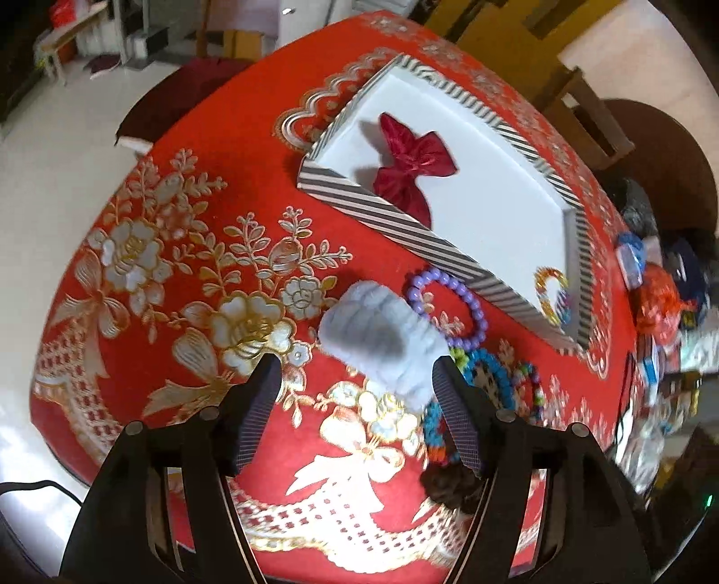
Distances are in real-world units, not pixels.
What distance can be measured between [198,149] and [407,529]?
0.340 metres

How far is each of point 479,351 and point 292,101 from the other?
0.272 meters

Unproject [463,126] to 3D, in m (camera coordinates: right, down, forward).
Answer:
(0.131, -0.204, 0.273)

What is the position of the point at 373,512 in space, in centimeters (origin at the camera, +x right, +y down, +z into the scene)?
(1.2, 15.7, 15.4)

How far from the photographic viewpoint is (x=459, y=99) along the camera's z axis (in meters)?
0.256

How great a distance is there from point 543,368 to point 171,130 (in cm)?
41.9

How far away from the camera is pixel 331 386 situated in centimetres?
16.6

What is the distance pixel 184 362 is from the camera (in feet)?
0.457

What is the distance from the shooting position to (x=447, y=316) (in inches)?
8.13

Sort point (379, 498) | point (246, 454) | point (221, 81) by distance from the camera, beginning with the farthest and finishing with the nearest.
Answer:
point (221, 81) → point (379, 498) → point (246, 454)

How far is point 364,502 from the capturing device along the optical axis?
15.4cm

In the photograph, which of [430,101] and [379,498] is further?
[430,101]

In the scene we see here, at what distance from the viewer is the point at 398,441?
17.2cm

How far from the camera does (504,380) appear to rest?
0.656 feet

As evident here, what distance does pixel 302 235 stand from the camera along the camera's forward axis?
0.594 ft

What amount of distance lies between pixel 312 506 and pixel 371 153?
272mm

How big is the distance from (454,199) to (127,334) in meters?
0.279

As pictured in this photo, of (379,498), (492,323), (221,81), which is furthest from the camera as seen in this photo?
(221,81)

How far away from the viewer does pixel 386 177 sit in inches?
7.07

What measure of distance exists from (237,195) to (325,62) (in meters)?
0.211

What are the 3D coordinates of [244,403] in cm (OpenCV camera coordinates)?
(-3.7, 3.6, 8.1)

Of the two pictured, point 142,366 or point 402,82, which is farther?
point 402,82

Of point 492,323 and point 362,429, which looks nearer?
point 362,429
